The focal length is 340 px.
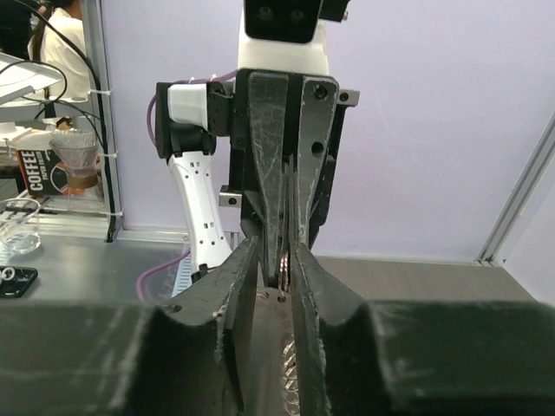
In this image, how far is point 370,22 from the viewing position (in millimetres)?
657

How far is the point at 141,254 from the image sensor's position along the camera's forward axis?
761 millimetres

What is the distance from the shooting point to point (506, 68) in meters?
0.719

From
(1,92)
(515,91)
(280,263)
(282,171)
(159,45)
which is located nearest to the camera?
(280,263)

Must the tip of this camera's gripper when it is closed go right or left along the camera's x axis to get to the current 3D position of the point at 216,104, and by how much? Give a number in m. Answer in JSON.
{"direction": "left", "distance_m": 0.060}

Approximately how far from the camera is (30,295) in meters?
0.615

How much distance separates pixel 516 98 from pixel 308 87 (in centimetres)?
78.2

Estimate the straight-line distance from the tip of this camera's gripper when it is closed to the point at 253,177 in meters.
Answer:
0.080

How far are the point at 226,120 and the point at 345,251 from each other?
675mm

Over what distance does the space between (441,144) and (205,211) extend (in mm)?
585

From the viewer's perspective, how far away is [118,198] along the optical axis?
2.584 ft

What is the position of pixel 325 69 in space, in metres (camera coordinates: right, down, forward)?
(0.029, -0.085, 0.208)

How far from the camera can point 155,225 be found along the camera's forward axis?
84.3 cm

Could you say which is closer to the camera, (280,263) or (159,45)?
(280,263)

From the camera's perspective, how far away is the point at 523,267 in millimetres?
882

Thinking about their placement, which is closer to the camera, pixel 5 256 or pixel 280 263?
pixel 280 263

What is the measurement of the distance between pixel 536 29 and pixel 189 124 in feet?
2.357

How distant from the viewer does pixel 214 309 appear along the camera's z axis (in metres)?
0.078

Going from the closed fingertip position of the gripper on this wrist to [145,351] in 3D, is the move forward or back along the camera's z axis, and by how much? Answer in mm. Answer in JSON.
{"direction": "back", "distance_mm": 111}

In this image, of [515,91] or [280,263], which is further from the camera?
[515,91]

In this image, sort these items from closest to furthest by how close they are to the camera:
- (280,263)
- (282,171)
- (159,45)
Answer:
(280,263)
(282,171)
(159,45)

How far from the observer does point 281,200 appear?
18.1 centimetres

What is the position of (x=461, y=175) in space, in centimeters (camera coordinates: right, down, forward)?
(45.7, -8.0, 84.2)

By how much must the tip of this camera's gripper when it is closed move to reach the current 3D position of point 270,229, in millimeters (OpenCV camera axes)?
(-2, -7, 24)

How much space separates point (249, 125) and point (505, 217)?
3.119 ft

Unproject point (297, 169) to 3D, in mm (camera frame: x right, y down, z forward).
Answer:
(11, -21, 189)

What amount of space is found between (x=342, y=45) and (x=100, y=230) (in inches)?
27.23
